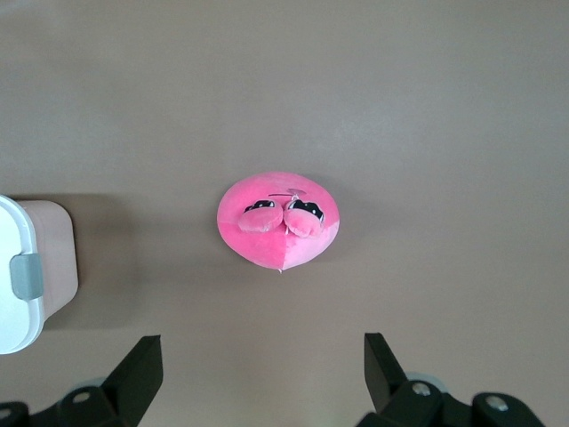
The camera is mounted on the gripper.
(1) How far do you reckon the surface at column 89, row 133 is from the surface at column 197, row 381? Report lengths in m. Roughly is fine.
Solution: about 0.50 meters
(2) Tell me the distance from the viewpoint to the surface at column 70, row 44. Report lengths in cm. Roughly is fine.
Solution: about 59 centimeters
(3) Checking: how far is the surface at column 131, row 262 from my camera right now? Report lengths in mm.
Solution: about 638 millimeters
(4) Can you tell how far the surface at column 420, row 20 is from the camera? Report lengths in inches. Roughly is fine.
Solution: about 22 inches
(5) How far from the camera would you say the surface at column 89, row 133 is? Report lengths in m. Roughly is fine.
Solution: about 0.61 meters
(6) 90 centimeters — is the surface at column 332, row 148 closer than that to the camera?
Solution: yes
